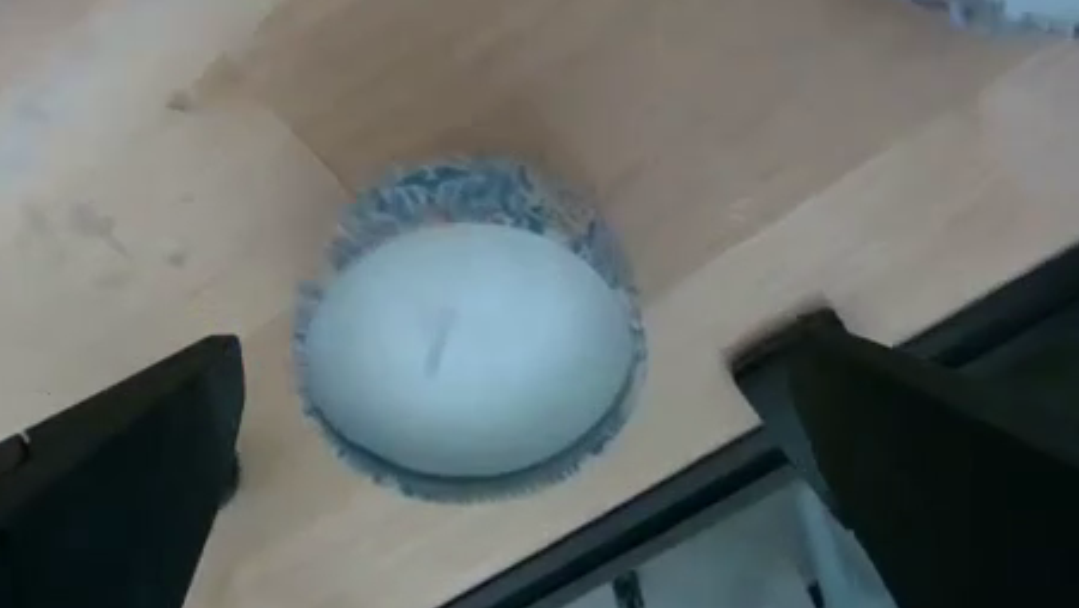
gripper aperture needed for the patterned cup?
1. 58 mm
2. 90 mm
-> 1.
